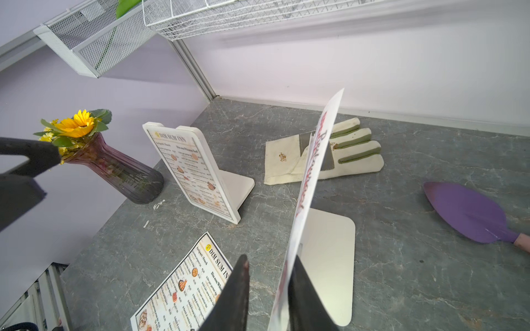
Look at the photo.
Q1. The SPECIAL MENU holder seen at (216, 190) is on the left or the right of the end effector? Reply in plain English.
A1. The side of the gripper that the SPECIAL MENU holder seen at (216, 190) is on is the left.

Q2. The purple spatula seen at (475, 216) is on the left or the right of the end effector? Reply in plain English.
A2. The side of the gripper that the purple spatula seen at (475, 216) is on is the right.

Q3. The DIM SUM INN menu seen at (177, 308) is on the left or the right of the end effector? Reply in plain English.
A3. The side of the gripper that the DIM SUM INN menu seen at (177, 308) is on is the left.

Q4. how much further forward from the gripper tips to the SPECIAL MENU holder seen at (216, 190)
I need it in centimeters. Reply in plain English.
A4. Measured along the approach axis, the fingertips are short of the SPECIAL MENU holder seen at (216, 190) by 23.4 cm.

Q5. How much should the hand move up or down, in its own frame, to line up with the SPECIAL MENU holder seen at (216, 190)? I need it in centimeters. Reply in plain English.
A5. The up/down offset of the SPECIAL MENU holder seen at (216, 190) from the tool axis, in the gripper's frame, is 11.9 cm down.

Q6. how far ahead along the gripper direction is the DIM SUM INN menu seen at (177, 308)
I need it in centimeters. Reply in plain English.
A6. Moving straight along its axis, the tool tip reaches the level of the DIM SUM INN menu seen at (177, 308) after 13.3 cm.

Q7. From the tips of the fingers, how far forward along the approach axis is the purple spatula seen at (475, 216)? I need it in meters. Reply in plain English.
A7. In the pointing direction, the distance still to close between the jaws and the purple spatula seen at (475, 216) is 0.146 m.

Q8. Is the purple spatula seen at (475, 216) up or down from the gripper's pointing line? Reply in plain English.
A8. In the end effector's frame, pointing straight at the purple spatula seen at (475, 216) requires the gripper to move down.

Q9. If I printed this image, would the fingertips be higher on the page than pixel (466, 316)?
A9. Yes.

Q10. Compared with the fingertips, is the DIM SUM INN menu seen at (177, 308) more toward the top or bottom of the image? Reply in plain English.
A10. The DIM SUM INN menu seen at (177, 308) is closer to the bottom edge than the fingertips.

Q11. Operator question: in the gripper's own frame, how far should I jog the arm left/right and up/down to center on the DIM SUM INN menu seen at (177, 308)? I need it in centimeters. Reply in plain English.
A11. The sideways and vertical offset from the gripper's axis to the DIM SUM INN menu seen at (177, 308) is 17.0 cm left and 30.1 cm down.

